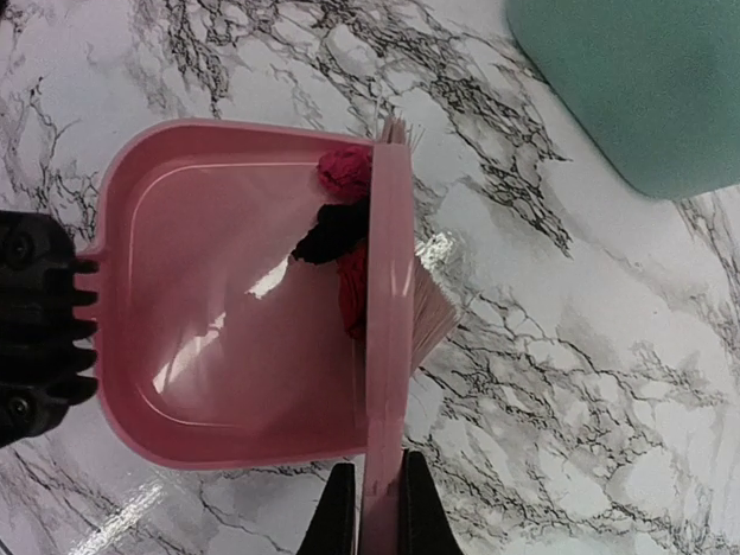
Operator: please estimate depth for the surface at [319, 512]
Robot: 2.8 in
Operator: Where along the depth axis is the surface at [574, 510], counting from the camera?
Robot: 7.8 in
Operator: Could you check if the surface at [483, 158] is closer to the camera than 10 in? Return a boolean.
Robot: true
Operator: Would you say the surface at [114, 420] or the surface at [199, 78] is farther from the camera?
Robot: the surface at [199, 78]
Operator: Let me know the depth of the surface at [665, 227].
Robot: 8.8 in
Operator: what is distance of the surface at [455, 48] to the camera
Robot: 8.4 in
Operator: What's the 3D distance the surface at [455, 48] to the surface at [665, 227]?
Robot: 7.1 in
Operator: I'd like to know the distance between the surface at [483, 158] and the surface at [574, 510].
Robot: 8.4 in
